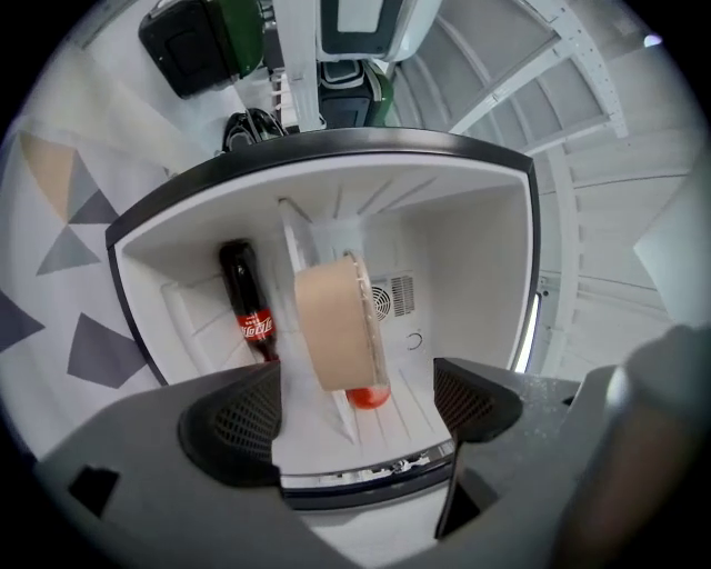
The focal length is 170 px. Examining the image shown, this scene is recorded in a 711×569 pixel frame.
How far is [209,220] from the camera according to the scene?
4.62 inches

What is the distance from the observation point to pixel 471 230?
0.679 feet

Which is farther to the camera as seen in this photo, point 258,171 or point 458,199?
point 458,199

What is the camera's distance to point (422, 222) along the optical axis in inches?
12.34

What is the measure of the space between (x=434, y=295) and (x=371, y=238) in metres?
0.179

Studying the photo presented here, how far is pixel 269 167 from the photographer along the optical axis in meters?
0.085

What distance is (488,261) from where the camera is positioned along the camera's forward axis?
0.627ft

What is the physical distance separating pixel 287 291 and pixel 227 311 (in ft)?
0.359

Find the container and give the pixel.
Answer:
(333, 322)

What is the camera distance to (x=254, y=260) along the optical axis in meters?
0.256

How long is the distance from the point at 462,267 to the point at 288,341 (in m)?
0.348

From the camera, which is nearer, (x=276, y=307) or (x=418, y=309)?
(x=276, y=307)

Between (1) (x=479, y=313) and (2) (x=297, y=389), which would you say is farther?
(2) (x=297, y=389)

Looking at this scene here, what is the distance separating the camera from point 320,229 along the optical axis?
0.286 metres

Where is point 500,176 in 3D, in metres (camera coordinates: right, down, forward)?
(0.136, -0.101, 0.115)

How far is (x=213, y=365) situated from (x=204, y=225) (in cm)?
18.1

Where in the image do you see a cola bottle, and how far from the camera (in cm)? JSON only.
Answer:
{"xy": [247, 306], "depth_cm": 24.3}

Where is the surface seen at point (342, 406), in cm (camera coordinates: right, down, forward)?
(-1.8, 15.2, 17.7)

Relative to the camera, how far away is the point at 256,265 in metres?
0.261
